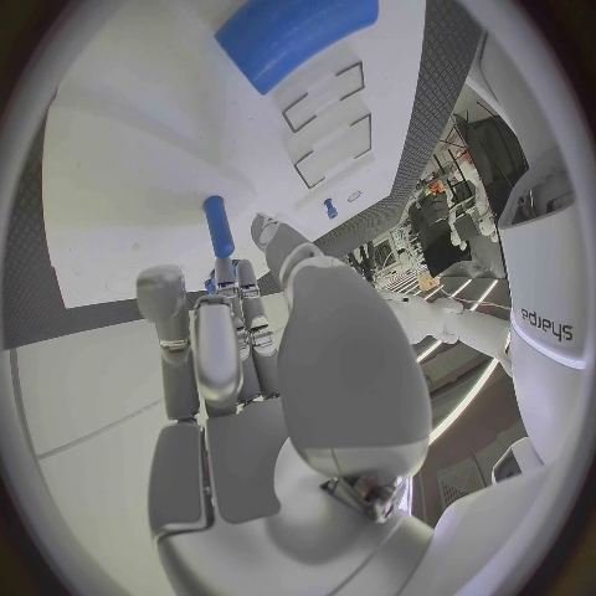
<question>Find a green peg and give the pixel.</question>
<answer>I can't see the green peg here.</answer>
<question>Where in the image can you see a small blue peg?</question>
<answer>[217, 227]</answer>
